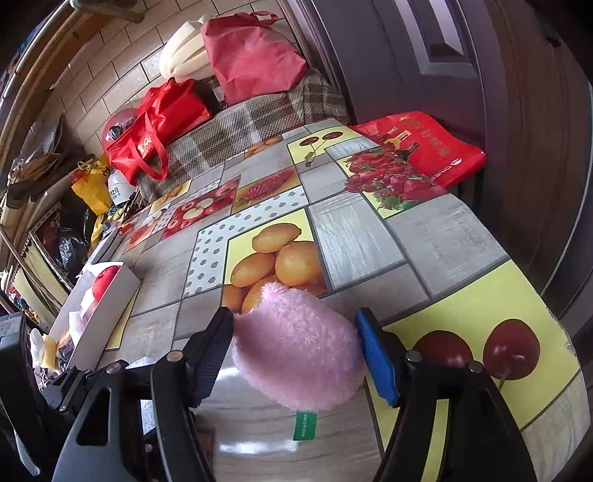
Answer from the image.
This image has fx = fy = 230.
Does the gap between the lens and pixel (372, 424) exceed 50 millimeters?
Yes
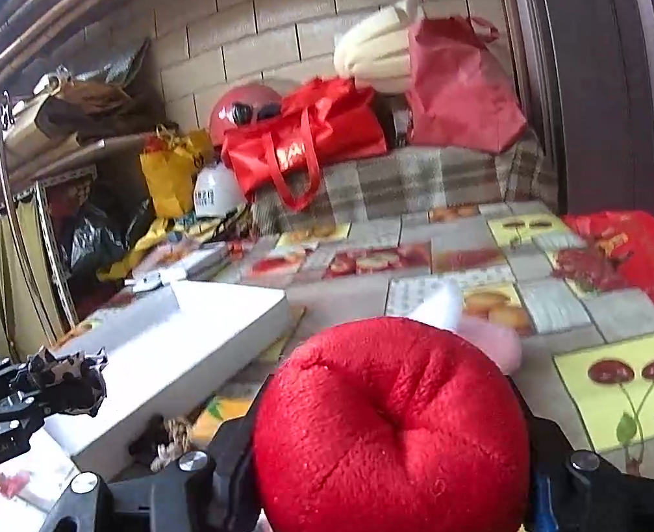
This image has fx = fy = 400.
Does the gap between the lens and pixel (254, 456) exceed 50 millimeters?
Yes
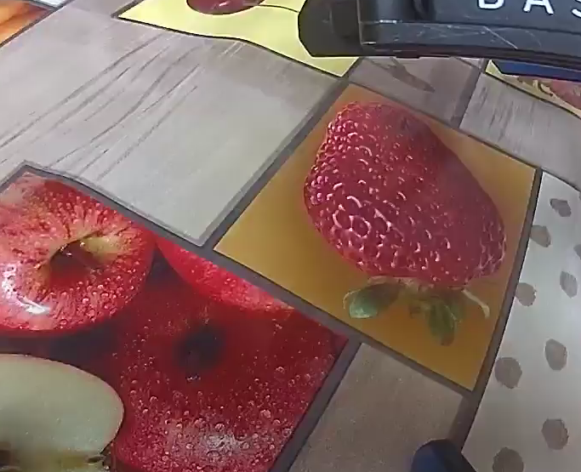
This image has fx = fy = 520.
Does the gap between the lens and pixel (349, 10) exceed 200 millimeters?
No
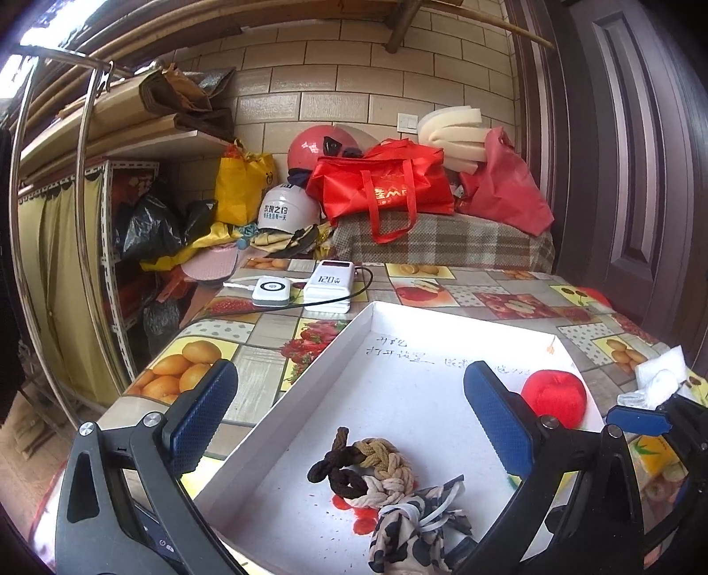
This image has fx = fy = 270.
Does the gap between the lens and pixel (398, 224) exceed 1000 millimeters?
No
